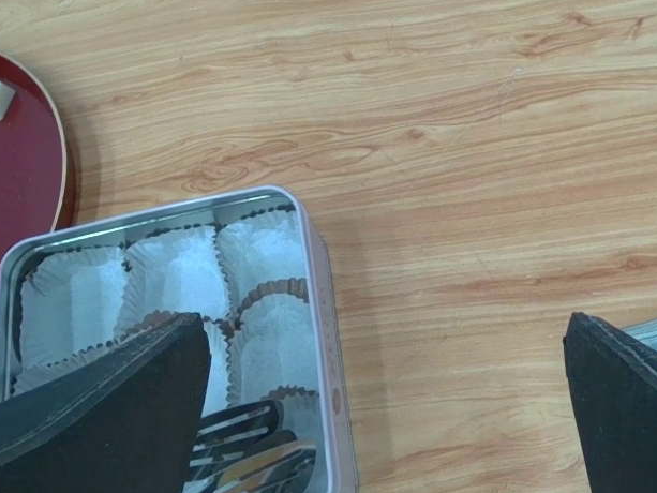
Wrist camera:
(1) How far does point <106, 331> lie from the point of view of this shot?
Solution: Point <106, 331> sits 413 mm from the camera.
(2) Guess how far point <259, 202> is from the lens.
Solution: Point <259, 202> is at a depth of 410 mm.
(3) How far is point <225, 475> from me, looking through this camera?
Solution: From the lens, point <225, 475> is about 358 mm away.
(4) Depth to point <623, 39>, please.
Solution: The z-distance from the camera to point <623, 39> is 446 mm.
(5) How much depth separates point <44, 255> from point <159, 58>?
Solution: How much farther point <159, 58> is than point <44, 255> from the camera: 98 mm.
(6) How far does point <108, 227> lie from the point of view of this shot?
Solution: Point <108, 227> sits 423 mm from the camera.
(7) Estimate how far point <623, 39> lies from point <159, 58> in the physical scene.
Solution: distance from point <159, 58> to point <623, 39> is roughly 333 mm
